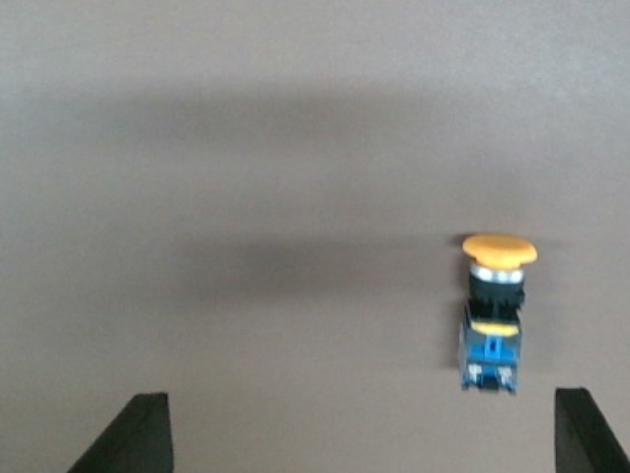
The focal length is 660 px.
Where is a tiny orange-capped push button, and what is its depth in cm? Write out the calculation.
Position in the image: (500, 254)
Edges: (467, 253), (536, 253)
Size in pixels = 536 - 467 = 69 px
True size: about 3.6 cm
Depth = focal length * true size / size in pixels = 660 * 3.6 / 69 = 34.4 cm
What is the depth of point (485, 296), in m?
0.343
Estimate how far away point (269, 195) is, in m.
0.363
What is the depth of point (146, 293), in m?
0.372
